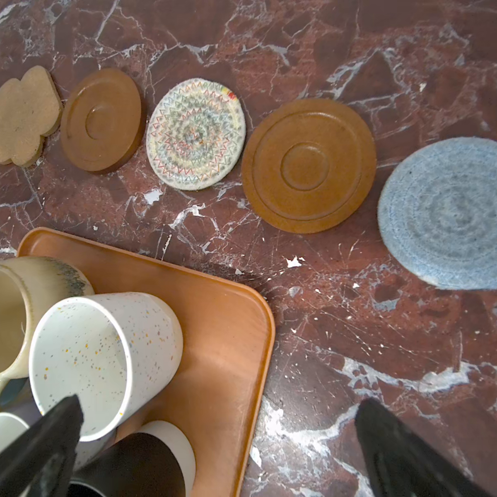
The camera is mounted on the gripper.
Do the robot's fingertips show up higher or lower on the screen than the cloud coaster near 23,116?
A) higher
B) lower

B

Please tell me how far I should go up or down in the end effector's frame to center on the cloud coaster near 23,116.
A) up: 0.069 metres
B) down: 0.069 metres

A

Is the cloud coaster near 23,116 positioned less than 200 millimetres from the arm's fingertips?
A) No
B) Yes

A

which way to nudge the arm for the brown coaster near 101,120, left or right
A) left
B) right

A

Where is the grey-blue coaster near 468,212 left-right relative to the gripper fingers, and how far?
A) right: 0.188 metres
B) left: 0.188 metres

A

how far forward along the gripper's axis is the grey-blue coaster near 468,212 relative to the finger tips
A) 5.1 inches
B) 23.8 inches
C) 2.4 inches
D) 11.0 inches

A

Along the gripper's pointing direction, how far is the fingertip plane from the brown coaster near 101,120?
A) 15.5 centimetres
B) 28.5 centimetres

B

